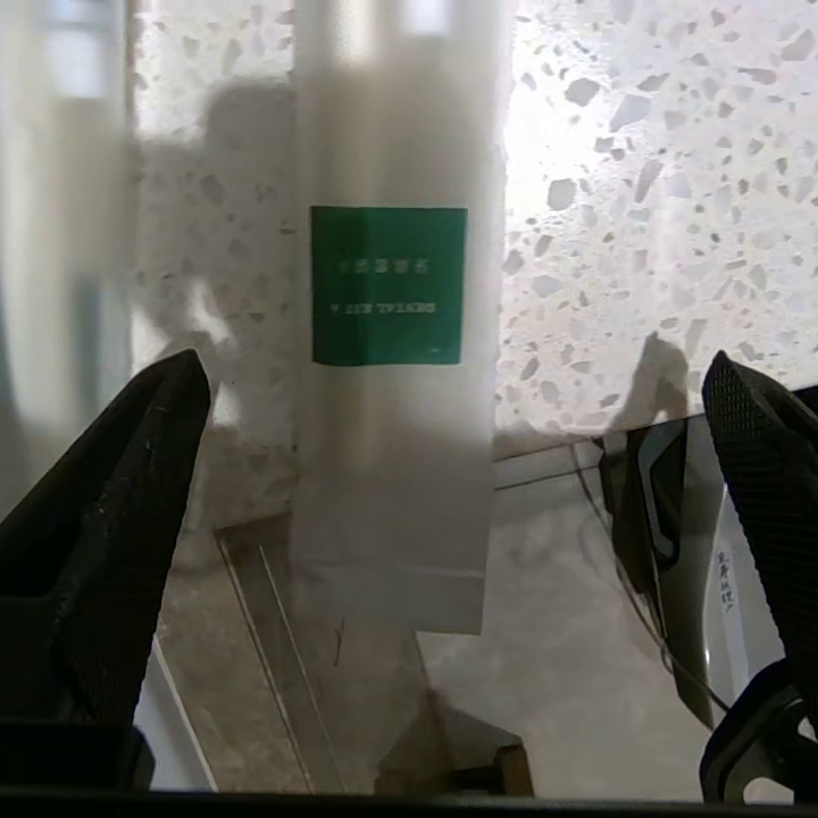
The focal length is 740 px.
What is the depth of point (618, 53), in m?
0.13
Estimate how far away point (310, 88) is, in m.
0.13
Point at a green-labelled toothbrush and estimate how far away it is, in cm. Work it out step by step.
Location: (386, 285)
Opposite edges: (306, 312), (497, 316)
Apparent span = sqrt((497 - 306)^2 + (316 - 312)^2) = 191 px
Physical span ≈ 3.5 cm
Depth = focal length * physical span / apparent span = 740 * 3.5 / 191 = 13.6 cm
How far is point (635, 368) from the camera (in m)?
0.15
